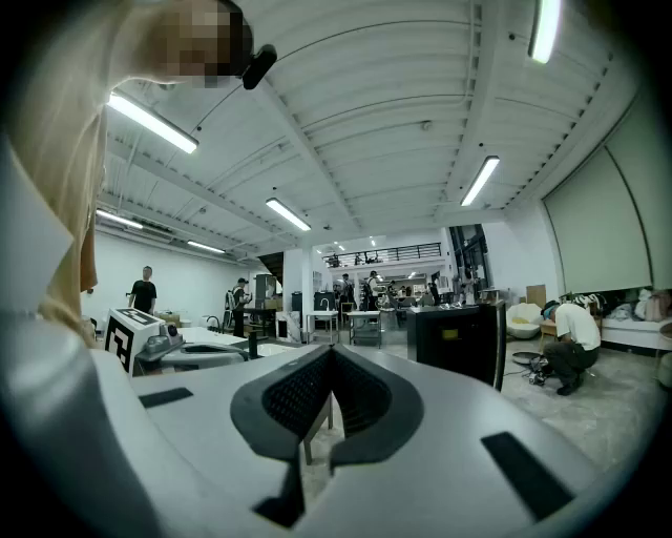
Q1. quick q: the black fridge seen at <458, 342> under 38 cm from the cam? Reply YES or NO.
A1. NO

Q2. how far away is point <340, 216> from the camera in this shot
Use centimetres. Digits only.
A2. 348

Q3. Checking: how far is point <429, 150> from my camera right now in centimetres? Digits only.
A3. 165

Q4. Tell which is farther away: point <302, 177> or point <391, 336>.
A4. point <391, 336>

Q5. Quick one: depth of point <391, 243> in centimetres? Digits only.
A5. 530

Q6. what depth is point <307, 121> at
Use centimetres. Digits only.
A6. 132

